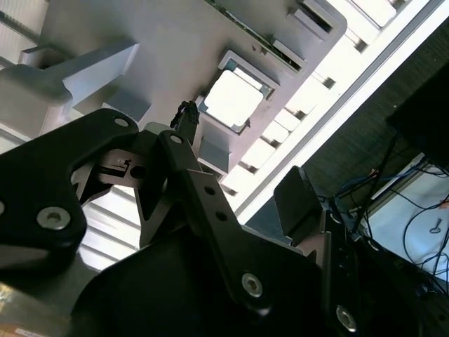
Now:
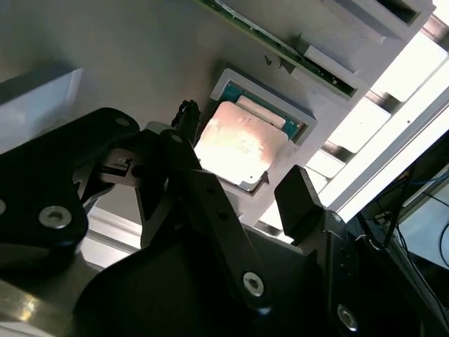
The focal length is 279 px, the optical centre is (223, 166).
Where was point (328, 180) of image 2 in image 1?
[289, 132]
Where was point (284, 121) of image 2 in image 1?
[261, 85]
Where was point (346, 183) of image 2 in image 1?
[301, 135]
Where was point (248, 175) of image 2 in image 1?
[237, 120]
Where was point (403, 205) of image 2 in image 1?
[372, 198]
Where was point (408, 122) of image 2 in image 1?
[339, 94]
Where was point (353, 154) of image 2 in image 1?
[306, 115]
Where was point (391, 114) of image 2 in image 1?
[328, 89]
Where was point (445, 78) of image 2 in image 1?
[359, 69]
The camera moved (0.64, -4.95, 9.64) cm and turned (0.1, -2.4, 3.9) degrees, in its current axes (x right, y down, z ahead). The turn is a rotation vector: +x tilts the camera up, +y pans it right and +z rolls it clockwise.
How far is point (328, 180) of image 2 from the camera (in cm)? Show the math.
Same point in image 1: (289, 132)
Lens distortion: small
Without the rotation = (289, 132) rotated by (-0.1, 2.4, -3.9) degrees = (299, 127)
Parallax in y = 127 - 180 = -53 px
Pixels from centre = 127 - 166 = -39 px
Depth = (focal length * move down - pixels from centre * move ahead) / parallax = (279 * (-4.95) - (-39) * 9.64) / (-53) = (-1381.05 - (-375.96)) / (-53) = -1005.09 / (-53) = 19.0 cm
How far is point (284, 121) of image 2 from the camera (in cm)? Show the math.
Same point in image 1: (261, 85)
Lens distortion: small
Without the rotation = (261, 85) rotated by (-0.1, 2.4, -3.9) degrees = (267, 82)
Parallax in y = 82 - 121 = -39 px
Pixels from centre = 82 - 166 = -84 px
Depth = (focal length * move down - pixels from centre * move ahead) / parallax = (279 * (-4.95) - (-84) * 9.64) / (-39) = (-1381.05 - (-809.76)) / (-39) = -571.29 / (-39) = 14.6 cm
